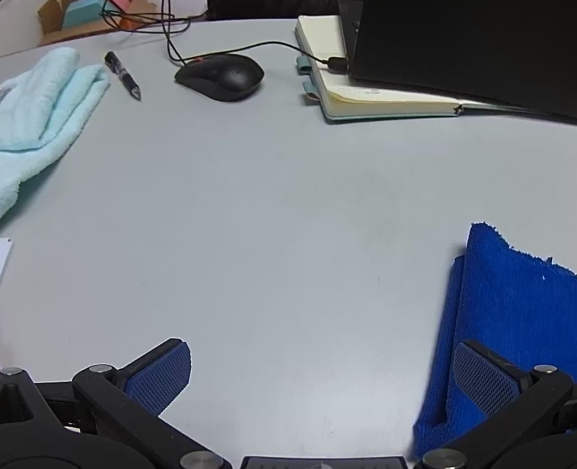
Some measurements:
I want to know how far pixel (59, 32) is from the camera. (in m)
1.303
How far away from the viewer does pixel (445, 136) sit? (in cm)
38.6
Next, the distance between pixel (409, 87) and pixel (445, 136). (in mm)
65
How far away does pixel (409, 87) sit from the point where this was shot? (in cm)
39.8
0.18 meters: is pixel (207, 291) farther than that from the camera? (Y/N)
Y
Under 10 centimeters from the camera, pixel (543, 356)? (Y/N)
N
